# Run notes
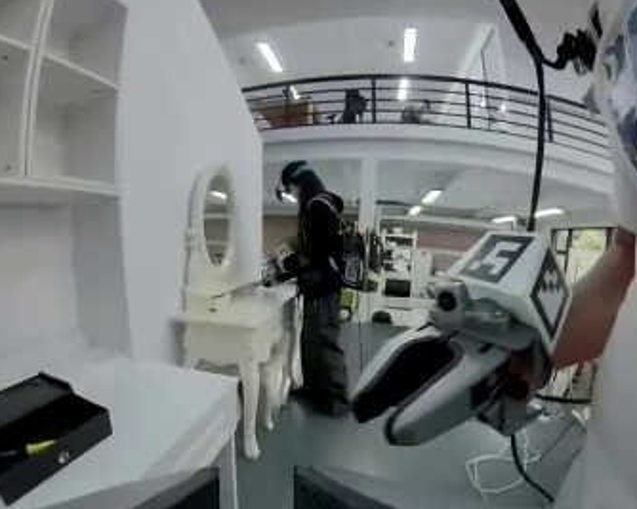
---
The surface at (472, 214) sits 17 ft from the camera.
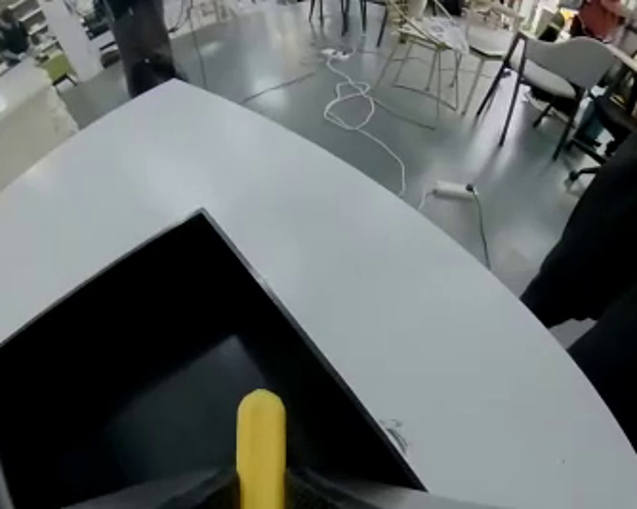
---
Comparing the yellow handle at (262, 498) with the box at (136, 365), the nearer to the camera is the yellow handle.
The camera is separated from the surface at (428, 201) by 4 ft.
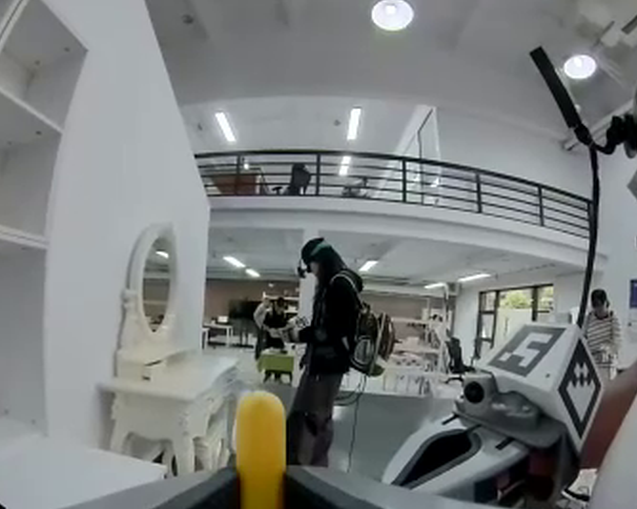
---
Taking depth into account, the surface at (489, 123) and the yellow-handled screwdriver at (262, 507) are 22 ft apart.
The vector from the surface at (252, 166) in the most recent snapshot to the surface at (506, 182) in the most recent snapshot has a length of 14 ft.
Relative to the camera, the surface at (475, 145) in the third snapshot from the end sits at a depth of 13 ft.
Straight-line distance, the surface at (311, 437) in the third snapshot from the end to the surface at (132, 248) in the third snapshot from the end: 5 ft.
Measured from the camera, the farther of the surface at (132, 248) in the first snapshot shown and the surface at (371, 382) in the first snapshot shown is the surface at (132, 248) in the first snapshot shown.
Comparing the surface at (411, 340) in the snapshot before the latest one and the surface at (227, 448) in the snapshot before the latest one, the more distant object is the surface at (411, 340) in the snapshot before the latest one.
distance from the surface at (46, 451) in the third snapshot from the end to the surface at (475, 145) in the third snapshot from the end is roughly 16 ft
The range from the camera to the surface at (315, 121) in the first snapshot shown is 15 ft.
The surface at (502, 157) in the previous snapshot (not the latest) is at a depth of 5 ft.
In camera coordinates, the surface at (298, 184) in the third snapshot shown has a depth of 16 ft.
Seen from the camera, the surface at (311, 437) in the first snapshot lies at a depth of 5 ft.
